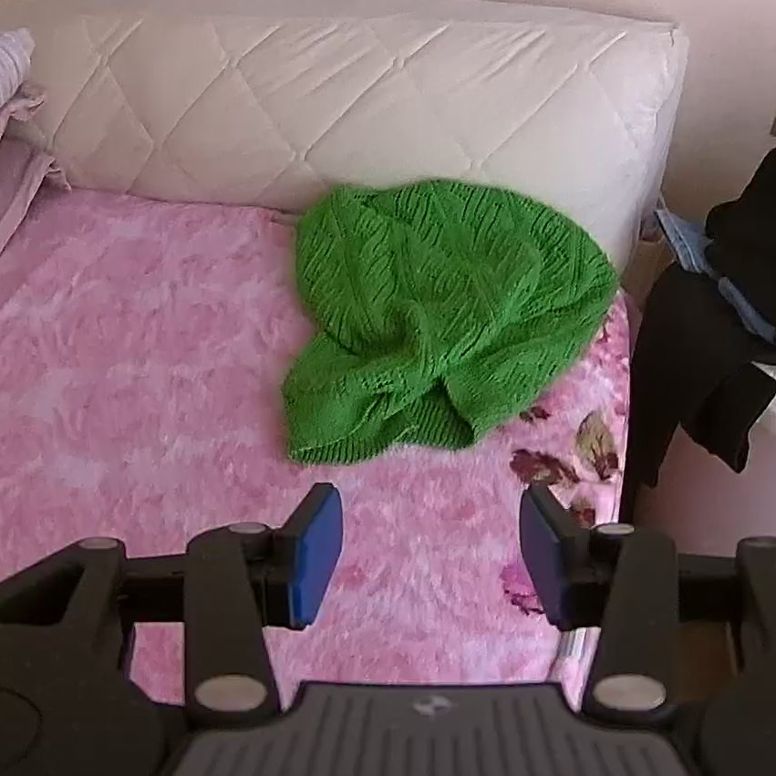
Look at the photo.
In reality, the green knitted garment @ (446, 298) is 31.4 cm wide.
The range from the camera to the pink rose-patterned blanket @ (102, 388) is 70.5 cm.
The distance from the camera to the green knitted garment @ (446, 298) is 72.0 cm.
